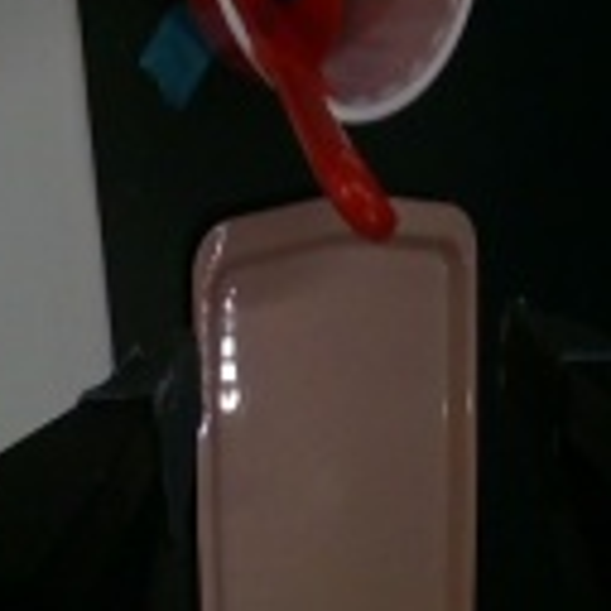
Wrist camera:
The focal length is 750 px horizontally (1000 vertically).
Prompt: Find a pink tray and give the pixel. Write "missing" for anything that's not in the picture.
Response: (339, 507)

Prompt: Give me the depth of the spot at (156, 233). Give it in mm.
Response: 336 mm

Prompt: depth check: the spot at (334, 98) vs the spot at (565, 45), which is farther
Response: The spot at (565, 45)

